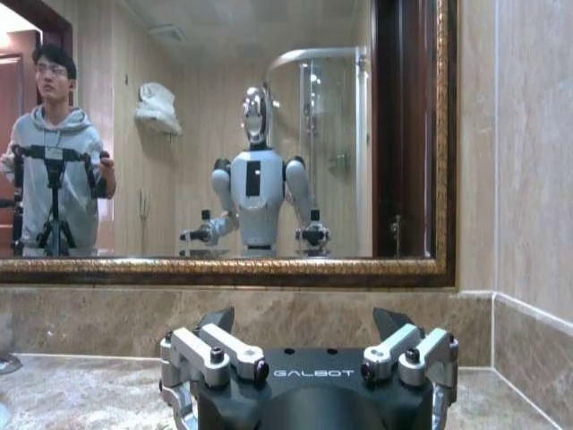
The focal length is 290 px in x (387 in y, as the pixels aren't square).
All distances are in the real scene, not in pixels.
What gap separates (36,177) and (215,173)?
92.3 centimetres

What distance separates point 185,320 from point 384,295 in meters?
0.45

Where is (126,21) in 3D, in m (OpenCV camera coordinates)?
(-1.287, -1.178, 2.303)

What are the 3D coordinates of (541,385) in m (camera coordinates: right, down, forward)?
(0.430, 0.211, 0.497)

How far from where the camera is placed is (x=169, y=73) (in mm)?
2911

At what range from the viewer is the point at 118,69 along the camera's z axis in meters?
2.22

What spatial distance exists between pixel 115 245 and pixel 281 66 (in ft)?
5.44

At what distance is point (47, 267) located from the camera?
69.6 cm

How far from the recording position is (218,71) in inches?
121.76

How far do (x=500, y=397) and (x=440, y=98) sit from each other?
453 millimetres

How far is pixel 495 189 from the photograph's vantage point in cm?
63.6

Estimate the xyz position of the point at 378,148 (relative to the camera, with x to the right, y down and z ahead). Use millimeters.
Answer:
(522, -318, 1717)

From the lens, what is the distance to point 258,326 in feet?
2.18

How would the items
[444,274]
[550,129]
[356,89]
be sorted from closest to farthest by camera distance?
1. [550,129]
2. [444,274]
3. [356,89]

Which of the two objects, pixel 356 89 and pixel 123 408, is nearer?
pixel 123 408

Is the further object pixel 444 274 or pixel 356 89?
pixel 356 89

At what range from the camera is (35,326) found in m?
0.71

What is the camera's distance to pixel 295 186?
1512 mm

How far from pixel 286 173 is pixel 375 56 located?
0.75m

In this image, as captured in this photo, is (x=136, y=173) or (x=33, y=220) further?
(x=136, y=173)

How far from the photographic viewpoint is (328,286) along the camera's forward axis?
652 millimetres

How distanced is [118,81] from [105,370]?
2.10 m

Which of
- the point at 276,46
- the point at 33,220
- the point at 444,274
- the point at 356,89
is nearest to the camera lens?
the point at 444,274
